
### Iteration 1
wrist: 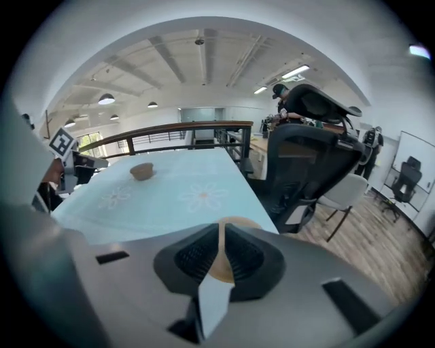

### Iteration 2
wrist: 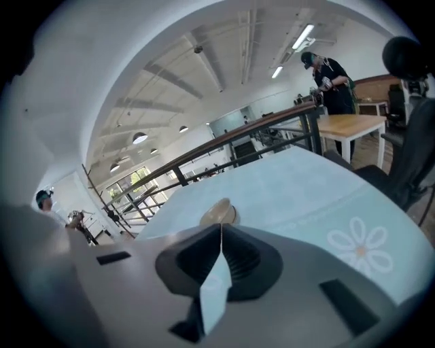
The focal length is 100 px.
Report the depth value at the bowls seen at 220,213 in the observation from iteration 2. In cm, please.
29.0 centimeters
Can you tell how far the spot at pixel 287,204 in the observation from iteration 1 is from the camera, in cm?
51.7 centimeters
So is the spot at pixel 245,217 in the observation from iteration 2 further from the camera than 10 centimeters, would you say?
yes
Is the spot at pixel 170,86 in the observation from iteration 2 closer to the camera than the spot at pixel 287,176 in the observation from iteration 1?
no
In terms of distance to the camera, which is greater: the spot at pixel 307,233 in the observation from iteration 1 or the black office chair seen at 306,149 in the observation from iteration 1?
the spot at pixel 307,233 in the observation from iteration 1
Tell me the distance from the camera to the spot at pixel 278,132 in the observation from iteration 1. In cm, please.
29.2 centimeters
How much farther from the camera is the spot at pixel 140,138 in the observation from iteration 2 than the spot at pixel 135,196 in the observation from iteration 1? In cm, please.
227.0 centimeters
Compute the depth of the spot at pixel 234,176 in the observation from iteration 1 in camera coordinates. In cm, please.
44.0 centimeters
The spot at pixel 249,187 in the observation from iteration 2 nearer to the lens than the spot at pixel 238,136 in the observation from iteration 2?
yes
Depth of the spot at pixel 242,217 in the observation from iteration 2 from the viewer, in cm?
30.5 centimeters
